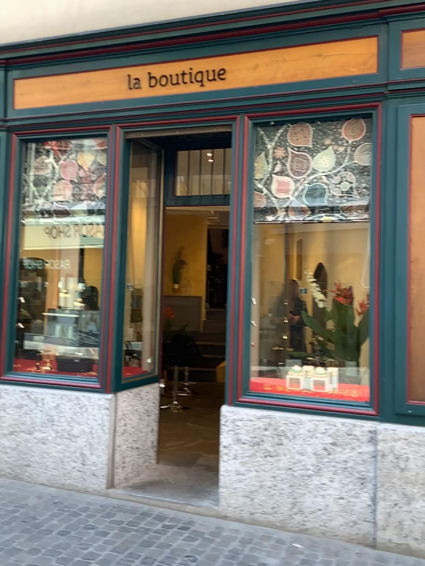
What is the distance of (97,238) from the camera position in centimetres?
490

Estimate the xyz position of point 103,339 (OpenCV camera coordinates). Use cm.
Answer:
(-86, 44, 470)

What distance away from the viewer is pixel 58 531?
381 cm

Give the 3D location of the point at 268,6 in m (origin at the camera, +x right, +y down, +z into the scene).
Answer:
(0.40, -1.95, 4.14)

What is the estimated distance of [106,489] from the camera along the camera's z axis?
4.54 meters

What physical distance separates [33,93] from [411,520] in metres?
4.17

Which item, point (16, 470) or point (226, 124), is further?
point (16, 470)

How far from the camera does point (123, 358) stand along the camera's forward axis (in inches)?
192

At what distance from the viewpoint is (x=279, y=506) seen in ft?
13.4

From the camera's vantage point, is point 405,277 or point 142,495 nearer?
point 405,277

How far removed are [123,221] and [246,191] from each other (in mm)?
1059

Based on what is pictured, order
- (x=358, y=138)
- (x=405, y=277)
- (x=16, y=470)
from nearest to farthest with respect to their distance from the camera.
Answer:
1. (x=405, y=277)
2. (x=358, y=138)
3. (x=16, y=470)

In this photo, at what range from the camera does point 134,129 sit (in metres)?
4.60

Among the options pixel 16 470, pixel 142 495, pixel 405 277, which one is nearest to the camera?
pixel 405 277

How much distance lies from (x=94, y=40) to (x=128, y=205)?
131 centimetres

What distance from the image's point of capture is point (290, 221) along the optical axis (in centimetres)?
435

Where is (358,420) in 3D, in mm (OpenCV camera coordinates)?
(943, 890, 3940)

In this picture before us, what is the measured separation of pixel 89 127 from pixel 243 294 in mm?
1864

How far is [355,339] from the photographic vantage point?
16.6ft

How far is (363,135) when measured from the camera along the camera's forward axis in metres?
4.09

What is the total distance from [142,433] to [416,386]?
7.08ft

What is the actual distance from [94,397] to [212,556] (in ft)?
5.14

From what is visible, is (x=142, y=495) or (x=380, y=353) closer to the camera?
(x=380, y=353)
